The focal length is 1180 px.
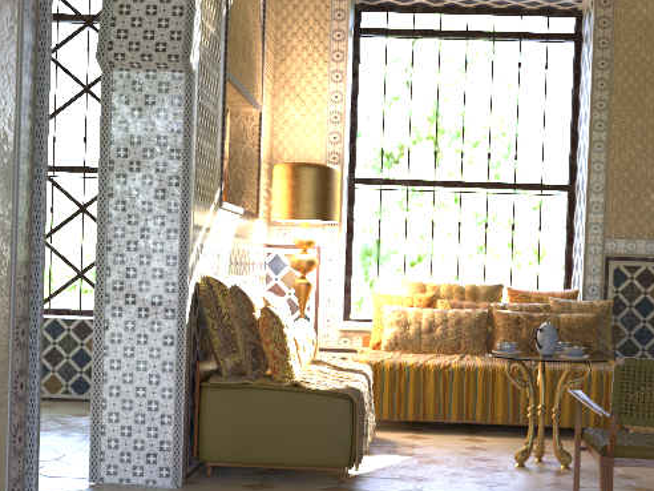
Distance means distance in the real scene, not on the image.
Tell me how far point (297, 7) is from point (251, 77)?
2.21 metres

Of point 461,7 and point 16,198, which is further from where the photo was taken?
point 461,7

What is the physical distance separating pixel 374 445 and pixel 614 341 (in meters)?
3.72

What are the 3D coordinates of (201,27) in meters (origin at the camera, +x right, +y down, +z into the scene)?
(-0.97, -1.67, 9.18)

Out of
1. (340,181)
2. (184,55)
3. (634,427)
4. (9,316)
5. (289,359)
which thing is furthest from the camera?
(340,181)

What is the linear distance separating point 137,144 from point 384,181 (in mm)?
6193

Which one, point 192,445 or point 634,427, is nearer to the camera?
point 192,445

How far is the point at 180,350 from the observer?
878 centimetres

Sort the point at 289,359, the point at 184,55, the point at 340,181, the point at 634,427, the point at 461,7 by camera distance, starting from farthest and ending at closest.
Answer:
the point at 461,7, the point at 340,181, the point at 634,427, the point at 289,359, the point at 184,55

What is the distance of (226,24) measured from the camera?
407 inches

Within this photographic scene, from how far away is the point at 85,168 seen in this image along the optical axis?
14.6 meters

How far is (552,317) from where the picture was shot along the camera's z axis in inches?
506

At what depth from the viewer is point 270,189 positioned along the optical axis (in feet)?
45.3

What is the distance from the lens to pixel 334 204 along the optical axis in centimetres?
1280

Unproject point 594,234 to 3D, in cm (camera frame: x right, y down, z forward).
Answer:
(309, -12, 1353)

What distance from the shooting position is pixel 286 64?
13842 millimetres

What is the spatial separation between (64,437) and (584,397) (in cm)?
543

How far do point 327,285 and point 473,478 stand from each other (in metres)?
4.54

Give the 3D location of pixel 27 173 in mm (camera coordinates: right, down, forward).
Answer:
(-1313, -312, 5219)

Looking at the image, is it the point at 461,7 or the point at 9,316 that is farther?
the point at 461,7

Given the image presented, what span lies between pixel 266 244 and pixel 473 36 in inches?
147

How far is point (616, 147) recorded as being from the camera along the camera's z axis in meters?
13.5

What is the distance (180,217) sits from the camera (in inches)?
346
